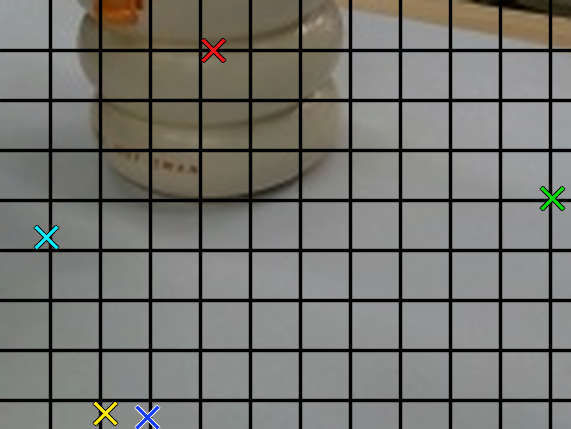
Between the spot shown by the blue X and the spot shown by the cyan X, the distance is 97 mm.
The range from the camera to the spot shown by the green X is 292 mm.
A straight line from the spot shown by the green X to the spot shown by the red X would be 140 mm long.
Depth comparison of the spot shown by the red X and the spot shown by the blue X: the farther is the spot shown by the red X.
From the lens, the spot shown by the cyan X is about 276 mm away.
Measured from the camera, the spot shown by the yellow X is 209 mm away.
